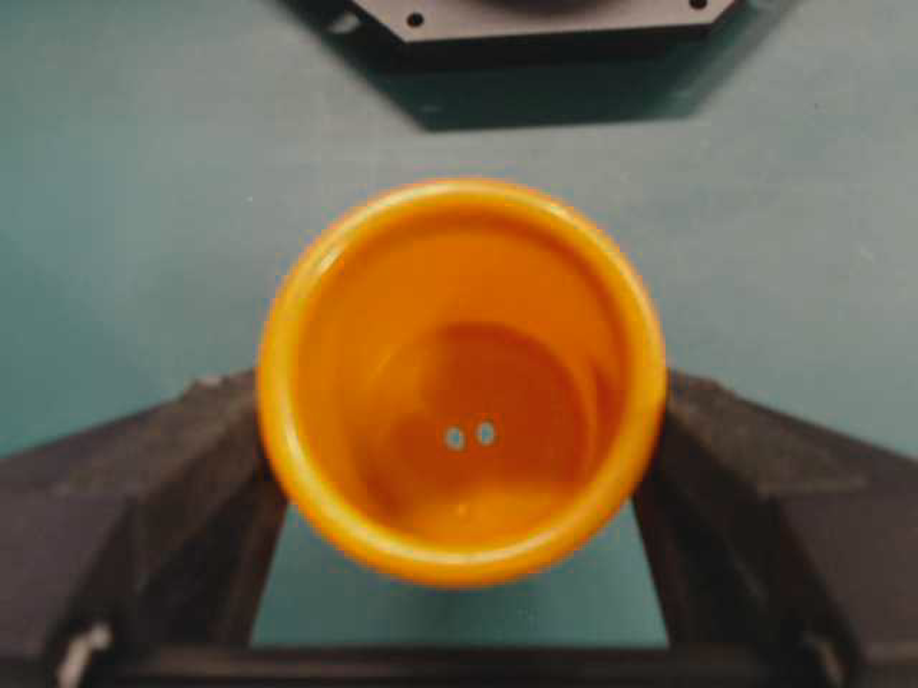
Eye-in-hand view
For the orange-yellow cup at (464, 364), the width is 5.3 cm.
